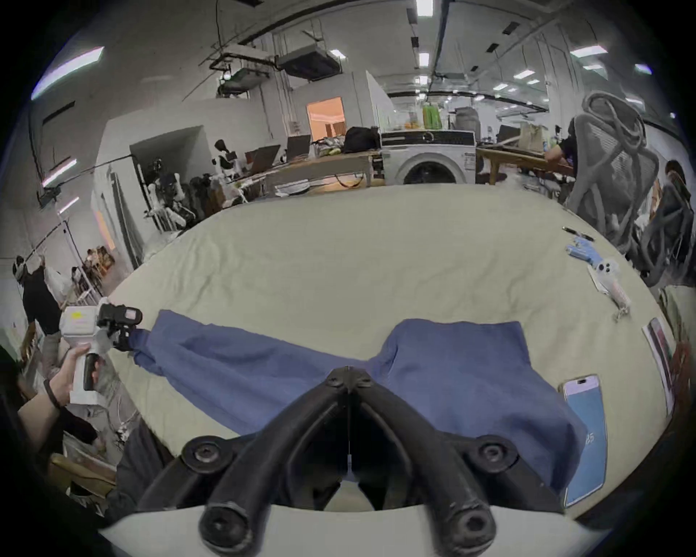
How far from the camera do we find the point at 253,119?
4.235 meters

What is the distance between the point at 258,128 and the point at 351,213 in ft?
20.078

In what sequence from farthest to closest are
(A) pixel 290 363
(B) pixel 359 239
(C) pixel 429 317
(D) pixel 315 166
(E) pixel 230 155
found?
(E) pixel 230 155 → (D) pixel 315 166 → (B) pixel 359 239 → (C) pixel 429 317 → (A) pixel 290 363

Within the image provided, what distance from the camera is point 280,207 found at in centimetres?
89.2

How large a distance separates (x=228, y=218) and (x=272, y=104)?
5899 millimetres

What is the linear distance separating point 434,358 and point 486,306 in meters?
0.121

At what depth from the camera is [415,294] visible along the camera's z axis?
0.290m

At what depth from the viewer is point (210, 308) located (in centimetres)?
34.1

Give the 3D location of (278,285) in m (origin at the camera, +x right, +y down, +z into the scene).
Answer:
(-0.128, 0.012, 0.367)

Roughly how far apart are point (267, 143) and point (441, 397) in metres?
6.649

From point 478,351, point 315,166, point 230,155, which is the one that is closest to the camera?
point 478,351

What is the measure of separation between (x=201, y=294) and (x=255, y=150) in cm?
554.0

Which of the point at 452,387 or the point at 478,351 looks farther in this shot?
the point at 478,351

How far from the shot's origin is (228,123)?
11.921ft

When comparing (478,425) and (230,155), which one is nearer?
(478,425)

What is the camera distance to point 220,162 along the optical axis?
2.850m

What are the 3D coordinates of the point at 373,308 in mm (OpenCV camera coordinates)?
(35, 42, 282)

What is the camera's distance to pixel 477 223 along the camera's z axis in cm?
44.8

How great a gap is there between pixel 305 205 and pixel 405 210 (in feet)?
1.454

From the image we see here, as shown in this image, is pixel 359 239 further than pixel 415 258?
Yes

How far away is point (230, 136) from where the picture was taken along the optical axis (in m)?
3.794

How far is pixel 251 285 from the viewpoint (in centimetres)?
38.0

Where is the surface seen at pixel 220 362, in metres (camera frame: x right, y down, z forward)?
(-0.170, 0.112, 0.226)
